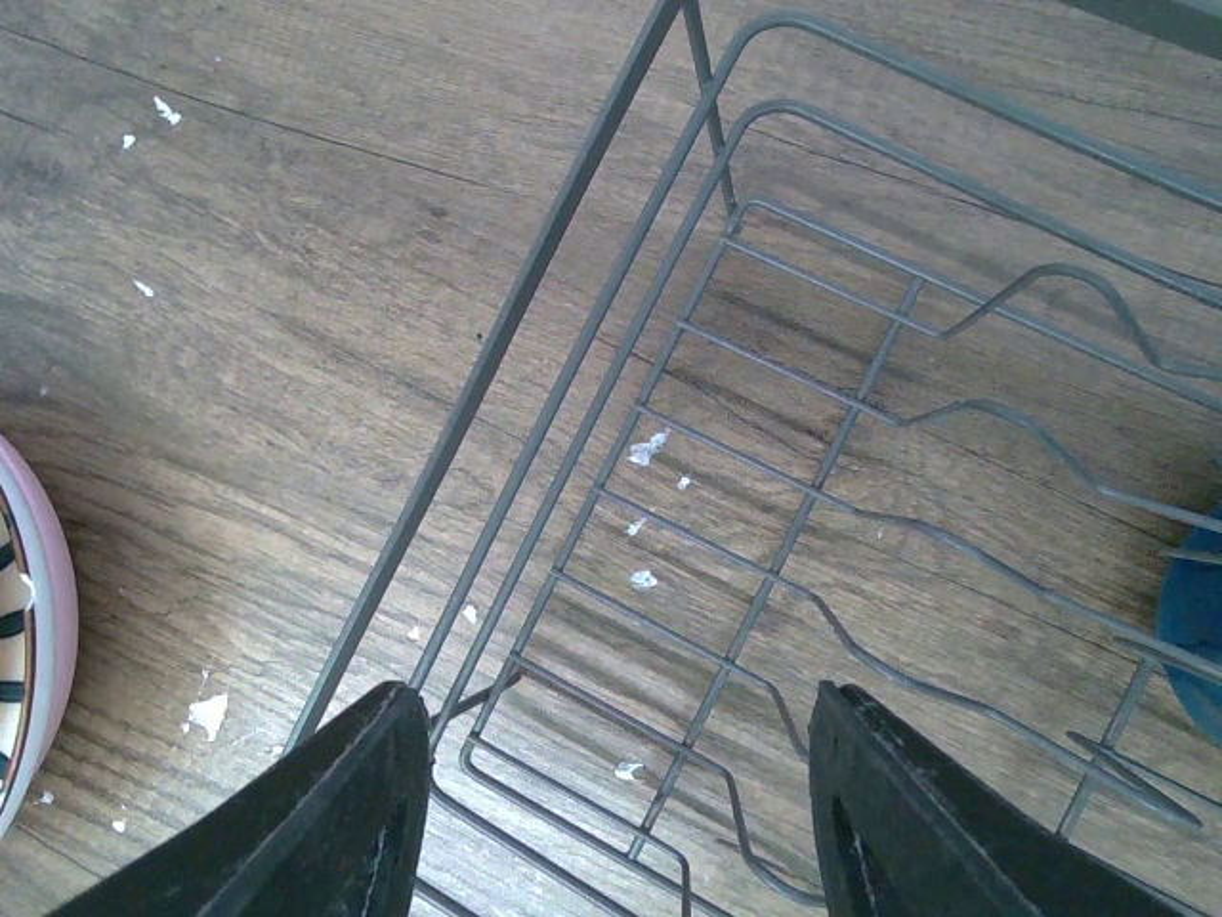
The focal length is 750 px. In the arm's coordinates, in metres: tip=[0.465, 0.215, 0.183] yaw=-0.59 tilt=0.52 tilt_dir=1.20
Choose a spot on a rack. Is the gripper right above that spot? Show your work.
Rack: at (764, 593)
Where the gripper would land: (677, 593)
Error right in the image: about 0.028 m
Error up in the image: about 0.003 m
Image right, in the arm's axes = (cos(yaw), sin(yaw)) = (cos(-0.59), sin(-0.59)) = (0.831, -0.556)
Image up, in the arm's axes = (-sin(yaw), cos(yaw)) = (0.556, 0.831)
Move = error right * image right + error up * image up = 0.028 * (0.831, -0.556) + 0.003 * (0.556, 0.831) = (0.025, -0.013) m
Goal = tip + move = (0.465, 0.215) + (0.025, -0.013) = (0.490, 0.202) m
Length of the move = sqrt(0.025^2 + (-0.013)^2) = 0.028 m
Lined up (within 0.02 m)? 0.028 >= 0.02, so no
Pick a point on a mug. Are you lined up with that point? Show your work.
Mug: at (1200, 640)
Where the gripper would land: (677, 593)
Error right in the image: about 0.146 m
Error up in the image: about -0.008 m
Image right, in the arm's axes = (cos(yaw), sin(yaw)) = (cos(-0.59), sin(-0.59)) = (0.831, -0.556)
Image up, in the arm's axes = (-sin(yaw), cos(yaw)) = (0.556, 0.831)
Move = error right * image right + error up * image up = 0.146 * (0.831, -0.556) + (-0.008) * (0.556, 0.831) = (0.117, -0.088) m
Goal = tip + move = (0.465, 0.215) + (0.117, -0.088) = (0.582, 0.127) m
Length of the move = sqrt(0.117^2 + (-0.088)^2) = 0.146 m
Lined up (within 0.02 m)? 0.146 >= 0.02, so no
